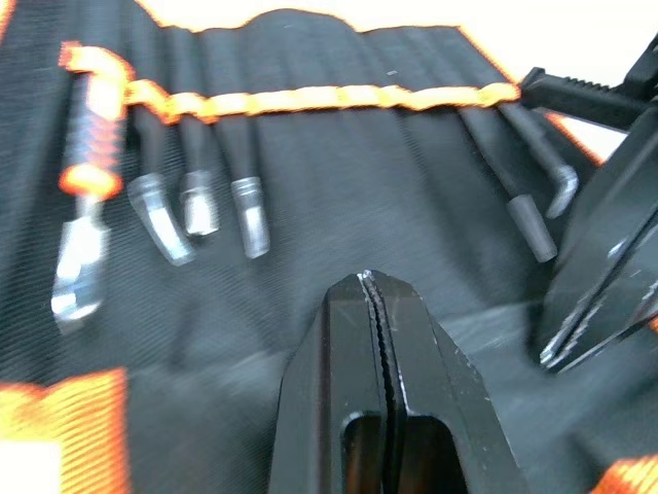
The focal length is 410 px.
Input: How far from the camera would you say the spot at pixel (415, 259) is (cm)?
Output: Approximately 11.0 centimetres.
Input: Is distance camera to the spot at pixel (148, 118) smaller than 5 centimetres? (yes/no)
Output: No.
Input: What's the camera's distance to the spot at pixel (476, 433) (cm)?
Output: Approximately 5.6 centimetres.
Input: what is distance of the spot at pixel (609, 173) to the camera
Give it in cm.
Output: Approximately 9.9 centimetres.
